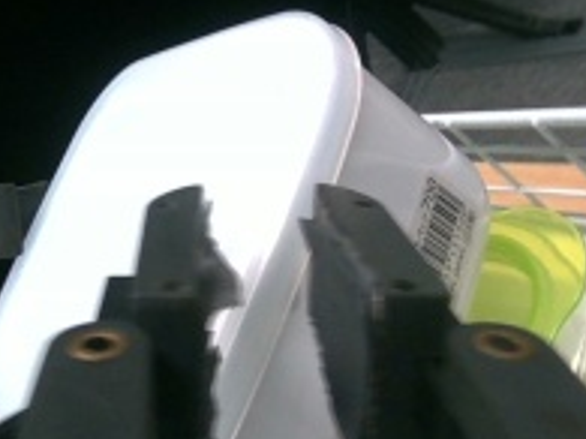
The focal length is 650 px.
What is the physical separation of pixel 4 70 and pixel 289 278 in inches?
45.33

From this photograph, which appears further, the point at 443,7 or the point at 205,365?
the point at 443,7

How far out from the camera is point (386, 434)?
0.263ft

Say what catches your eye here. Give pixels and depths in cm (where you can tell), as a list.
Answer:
- tub (229, 127)
- green container (539, 275): 14.8 cm

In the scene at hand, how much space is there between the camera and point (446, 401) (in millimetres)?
72

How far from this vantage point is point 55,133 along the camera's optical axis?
1.178 metres

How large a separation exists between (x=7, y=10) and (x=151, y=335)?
118.4 cm

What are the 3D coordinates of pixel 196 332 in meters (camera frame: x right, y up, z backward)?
(-0.011, -0.013, -0.075)

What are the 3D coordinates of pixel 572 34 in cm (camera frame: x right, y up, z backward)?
(57.5, 38.6, -144.0)

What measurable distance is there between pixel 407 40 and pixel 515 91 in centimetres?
30.5

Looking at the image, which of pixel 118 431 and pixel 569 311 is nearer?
pixel 118 431

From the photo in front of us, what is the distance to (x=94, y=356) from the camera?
0.216ft

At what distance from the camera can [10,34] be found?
1.094 metres

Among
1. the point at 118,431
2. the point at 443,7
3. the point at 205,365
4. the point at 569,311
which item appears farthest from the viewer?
the point at 443,7

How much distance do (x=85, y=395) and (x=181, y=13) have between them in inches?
53.22

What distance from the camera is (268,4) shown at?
4.775 feet

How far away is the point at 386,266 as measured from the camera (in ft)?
0.271

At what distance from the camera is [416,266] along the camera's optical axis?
84 mm
